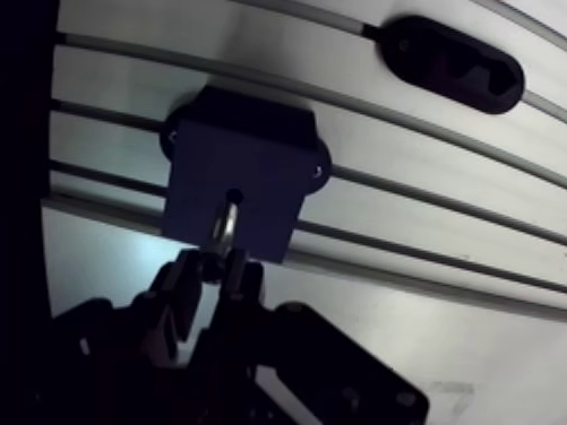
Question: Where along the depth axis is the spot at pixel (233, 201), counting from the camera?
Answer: 8.9 inches

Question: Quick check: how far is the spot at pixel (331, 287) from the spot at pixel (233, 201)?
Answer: 6.0 inches

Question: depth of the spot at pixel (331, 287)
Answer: 13.6 inches

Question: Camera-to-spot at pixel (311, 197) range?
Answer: 12.4 inches

